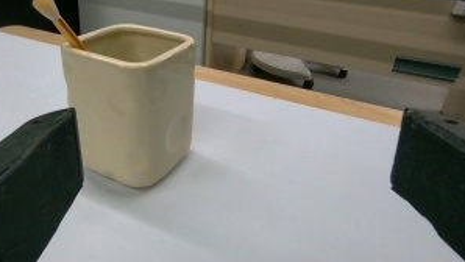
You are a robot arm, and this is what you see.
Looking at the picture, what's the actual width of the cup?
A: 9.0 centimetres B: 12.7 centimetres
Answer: A
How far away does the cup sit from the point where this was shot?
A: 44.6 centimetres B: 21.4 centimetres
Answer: B
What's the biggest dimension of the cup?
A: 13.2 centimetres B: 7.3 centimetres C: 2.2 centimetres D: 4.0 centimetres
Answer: A
